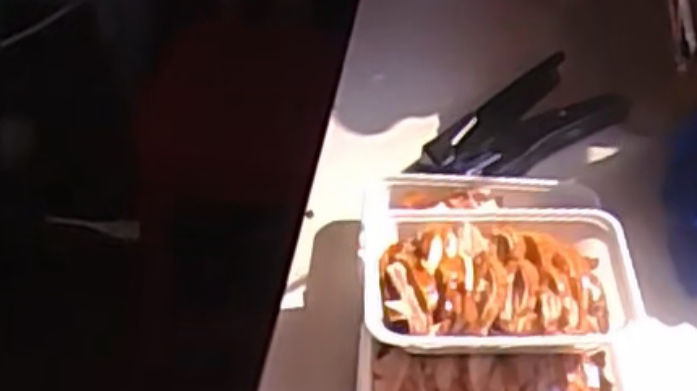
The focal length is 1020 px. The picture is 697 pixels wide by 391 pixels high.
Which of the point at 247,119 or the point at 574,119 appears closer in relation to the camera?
the point at 574,119

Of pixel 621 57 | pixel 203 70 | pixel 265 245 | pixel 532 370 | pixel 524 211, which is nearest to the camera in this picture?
pixel 532 370

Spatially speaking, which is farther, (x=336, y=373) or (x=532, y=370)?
(x=336, y=373)

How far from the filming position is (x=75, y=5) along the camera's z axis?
1.35 meters

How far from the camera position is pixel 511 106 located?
2.941ft

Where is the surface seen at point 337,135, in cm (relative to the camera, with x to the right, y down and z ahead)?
(-0.8, -4.7, 80.0)

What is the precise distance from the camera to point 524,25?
0.88 metres

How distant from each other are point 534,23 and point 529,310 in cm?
33.0

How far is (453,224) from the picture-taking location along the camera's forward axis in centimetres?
70.4

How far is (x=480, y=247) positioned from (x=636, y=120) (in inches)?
11.22

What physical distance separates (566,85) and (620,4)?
83mm

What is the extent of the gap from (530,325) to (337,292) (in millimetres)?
171

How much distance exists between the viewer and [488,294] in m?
0.66

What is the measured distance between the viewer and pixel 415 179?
0.75m

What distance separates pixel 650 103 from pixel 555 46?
0.350 feet

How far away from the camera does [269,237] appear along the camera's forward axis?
1.52m

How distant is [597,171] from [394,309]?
1.078 feet

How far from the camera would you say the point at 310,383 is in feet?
2.50

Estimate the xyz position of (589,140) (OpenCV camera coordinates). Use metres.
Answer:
(0.219, -0.050, 0.919)

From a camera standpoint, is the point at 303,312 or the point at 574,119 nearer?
the point at 303,312

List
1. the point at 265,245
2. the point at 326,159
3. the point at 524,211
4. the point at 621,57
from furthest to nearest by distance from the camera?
the point at 265,245 > the point at 621,57 > the point at 326,159 > the point at 524,211

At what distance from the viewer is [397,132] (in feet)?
2.65

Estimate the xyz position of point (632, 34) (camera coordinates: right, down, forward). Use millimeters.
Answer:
(247, -139, 876)
